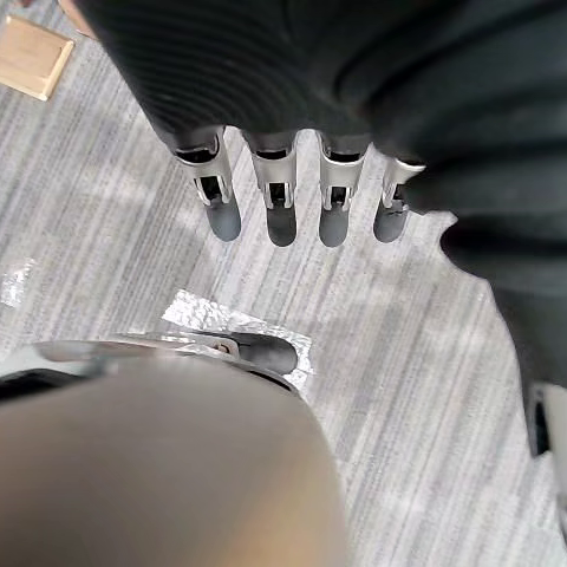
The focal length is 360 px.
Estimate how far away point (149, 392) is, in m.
0.128
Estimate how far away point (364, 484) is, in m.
0.613
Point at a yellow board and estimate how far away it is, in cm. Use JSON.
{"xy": [27, 59], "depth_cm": 54.6}
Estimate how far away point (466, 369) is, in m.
0.630
